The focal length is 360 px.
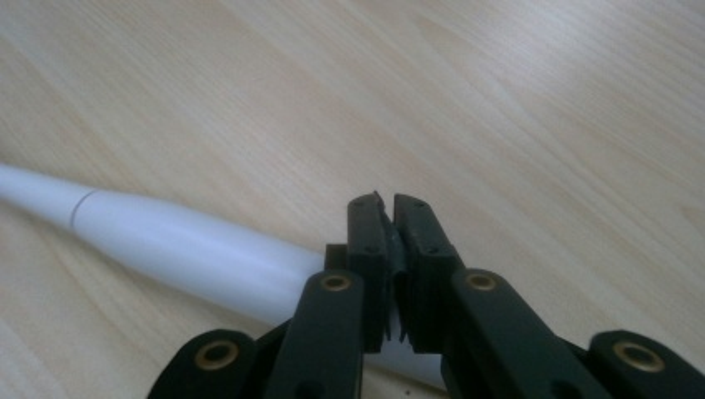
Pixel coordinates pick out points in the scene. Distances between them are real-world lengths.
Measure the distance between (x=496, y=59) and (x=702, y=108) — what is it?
0.341 feet

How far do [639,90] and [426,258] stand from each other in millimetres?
176

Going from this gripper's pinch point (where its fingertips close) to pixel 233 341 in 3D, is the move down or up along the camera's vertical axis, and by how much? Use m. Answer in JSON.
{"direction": "down", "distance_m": 0.017}

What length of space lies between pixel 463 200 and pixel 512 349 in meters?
0.098

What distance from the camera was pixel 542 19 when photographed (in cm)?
19.0

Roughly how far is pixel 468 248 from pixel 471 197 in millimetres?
22

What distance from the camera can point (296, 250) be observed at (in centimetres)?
9.7

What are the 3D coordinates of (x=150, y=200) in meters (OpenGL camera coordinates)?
(-0.071, 0.000, -0.126)

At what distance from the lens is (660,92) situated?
0.585 ft

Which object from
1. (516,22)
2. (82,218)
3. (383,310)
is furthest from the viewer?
(516,22)

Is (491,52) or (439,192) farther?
(491,52)

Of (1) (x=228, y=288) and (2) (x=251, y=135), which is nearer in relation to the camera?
(1) (x=228, y=288)

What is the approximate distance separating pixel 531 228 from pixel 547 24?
0.118 metres

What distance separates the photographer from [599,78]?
0.178 metres

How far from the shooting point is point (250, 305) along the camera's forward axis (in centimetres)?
9.0

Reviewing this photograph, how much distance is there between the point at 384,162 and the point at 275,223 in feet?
0.167

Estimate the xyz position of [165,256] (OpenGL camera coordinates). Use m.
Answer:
(-0.059, -0.018, -0.114)

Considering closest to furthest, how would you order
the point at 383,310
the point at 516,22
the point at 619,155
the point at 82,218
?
the point at 383,310, the point at 82,218, the point at 619,155, the point at 516,22

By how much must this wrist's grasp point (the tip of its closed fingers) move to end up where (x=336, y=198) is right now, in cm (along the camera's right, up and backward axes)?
(-1.5, 0.7, -3.0)

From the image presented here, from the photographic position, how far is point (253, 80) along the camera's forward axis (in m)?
0.159

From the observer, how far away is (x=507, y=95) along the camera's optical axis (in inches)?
6.65

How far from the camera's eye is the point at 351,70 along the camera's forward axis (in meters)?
0.166

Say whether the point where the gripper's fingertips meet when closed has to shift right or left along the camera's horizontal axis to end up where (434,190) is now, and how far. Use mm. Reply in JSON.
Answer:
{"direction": "right", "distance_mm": 25}

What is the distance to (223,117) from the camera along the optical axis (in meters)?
0.151

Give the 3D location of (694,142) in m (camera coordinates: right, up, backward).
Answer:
(0.160, 0.027, -0.168)

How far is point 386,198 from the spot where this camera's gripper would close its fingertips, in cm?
3.3

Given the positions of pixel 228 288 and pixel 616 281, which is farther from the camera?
pixel 616 281
